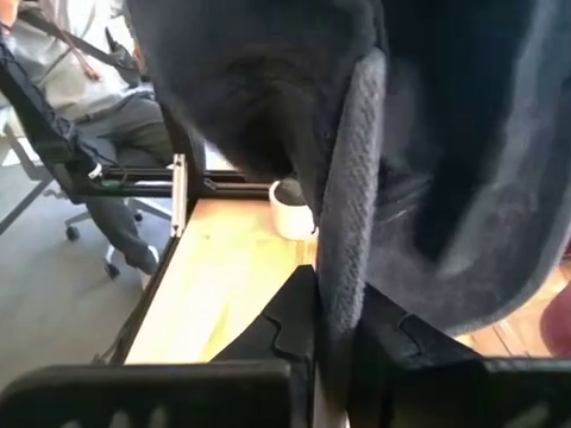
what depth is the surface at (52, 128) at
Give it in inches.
about 28.9 inches

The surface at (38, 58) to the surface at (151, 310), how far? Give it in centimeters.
about 124.4 centimeters

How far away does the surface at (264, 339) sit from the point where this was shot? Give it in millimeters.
about 64 millimeters

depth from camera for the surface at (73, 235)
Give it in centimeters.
about 215.6 centimeters

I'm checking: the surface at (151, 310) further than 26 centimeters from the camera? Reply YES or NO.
YES

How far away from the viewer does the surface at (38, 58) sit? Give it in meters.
about 1.382 meters

